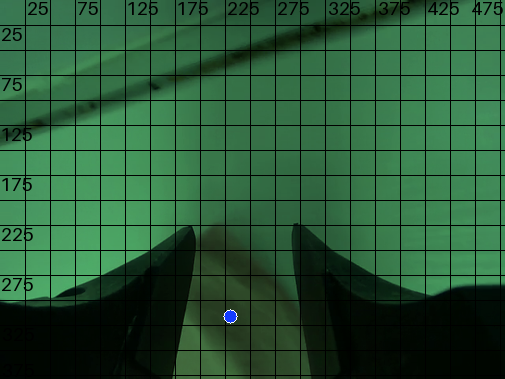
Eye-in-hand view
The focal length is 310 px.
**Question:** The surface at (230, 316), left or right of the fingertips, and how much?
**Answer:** About 0.3 in to the left.

